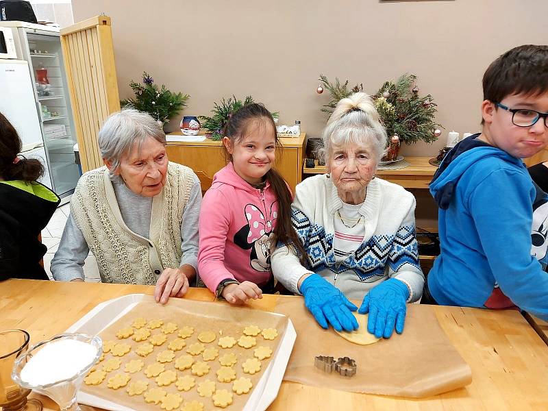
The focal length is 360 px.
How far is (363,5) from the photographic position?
2.75 m

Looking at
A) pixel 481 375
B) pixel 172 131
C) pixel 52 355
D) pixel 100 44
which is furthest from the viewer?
pixel 172 131

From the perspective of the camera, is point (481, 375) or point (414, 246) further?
point (414, 246)

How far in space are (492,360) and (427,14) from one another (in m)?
2.65

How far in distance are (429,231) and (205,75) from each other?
89.0 inches

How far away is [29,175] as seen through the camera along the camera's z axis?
131cm

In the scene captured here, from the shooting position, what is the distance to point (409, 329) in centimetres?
94

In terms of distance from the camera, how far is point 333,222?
1.32 meters

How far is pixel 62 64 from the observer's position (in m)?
4.18

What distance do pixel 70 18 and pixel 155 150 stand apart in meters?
4.02

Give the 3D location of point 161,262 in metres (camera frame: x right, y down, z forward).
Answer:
(-0.43, 0.22, 1.40)

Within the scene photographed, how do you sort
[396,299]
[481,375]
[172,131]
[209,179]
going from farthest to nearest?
[172,131] → [209,179] → [396,299] → [481,375]

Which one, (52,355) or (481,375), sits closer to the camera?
(52,355)

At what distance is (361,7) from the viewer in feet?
9.04

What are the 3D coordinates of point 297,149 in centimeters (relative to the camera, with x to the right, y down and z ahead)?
(17, -41, 264)

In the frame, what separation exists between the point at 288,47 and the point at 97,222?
218cm

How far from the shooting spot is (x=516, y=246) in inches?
36.0

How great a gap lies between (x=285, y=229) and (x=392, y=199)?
40 cm

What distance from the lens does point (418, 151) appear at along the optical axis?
3020mm

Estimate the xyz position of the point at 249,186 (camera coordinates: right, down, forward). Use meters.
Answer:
(-0.09, -0.07, 1.37)

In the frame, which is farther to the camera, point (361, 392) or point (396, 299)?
point (396, 299)

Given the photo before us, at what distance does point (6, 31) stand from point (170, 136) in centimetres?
209

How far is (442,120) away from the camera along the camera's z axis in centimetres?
291
